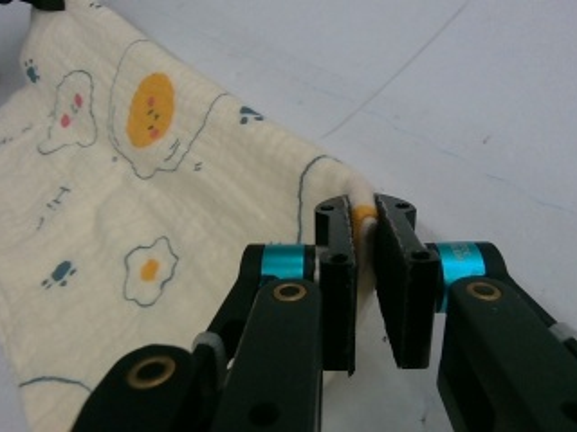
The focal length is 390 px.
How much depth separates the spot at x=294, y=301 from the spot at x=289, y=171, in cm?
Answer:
Approximately 7.8 cm
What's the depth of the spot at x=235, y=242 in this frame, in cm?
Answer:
Approximately 15.6 cm
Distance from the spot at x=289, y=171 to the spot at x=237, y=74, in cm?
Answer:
Approximately 10.2 cm
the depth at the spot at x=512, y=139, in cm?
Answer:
Approximately 13.8 cm
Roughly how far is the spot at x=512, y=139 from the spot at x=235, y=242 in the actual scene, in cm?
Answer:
Approximately 11.2 cm
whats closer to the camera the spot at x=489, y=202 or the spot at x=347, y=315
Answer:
The spot at x=347, y=315
